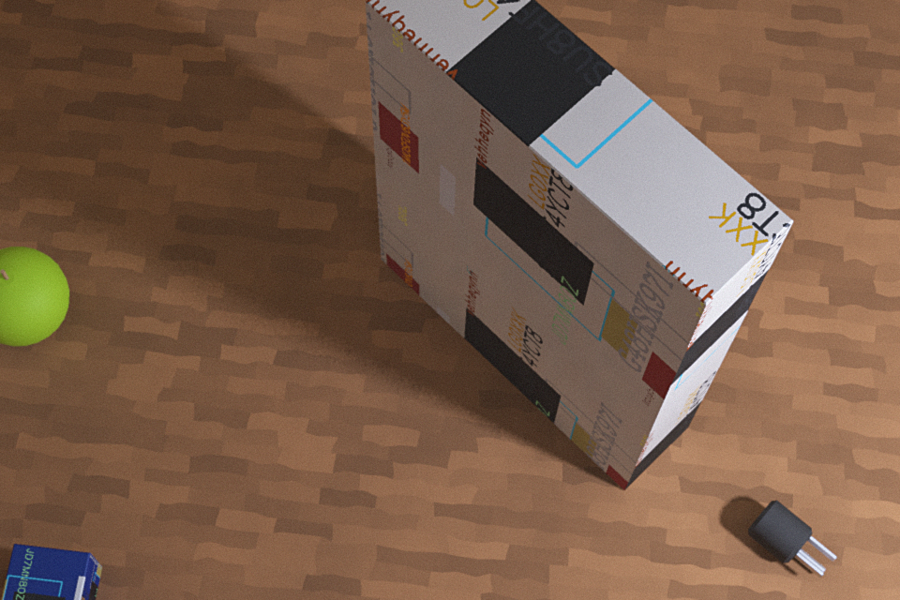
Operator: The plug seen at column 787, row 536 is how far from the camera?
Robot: Its depth is about 90.3 centimetres.
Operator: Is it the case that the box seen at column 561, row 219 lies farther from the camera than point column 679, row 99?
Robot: No.
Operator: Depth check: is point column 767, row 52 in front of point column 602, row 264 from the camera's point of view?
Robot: No.
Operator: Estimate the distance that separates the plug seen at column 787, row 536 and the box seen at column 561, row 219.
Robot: About 28.5 centimetres apart.
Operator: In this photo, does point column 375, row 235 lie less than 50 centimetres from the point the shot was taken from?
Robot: No.
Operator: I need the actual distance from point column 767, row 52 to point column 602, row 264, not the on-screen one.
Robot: roughly 39.2 centimetres
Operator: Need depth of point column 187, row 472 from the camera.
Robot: I'd estimate 94.2 centimetres.
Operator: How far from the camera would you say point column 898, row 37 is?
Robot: About 106.5 centimetres.
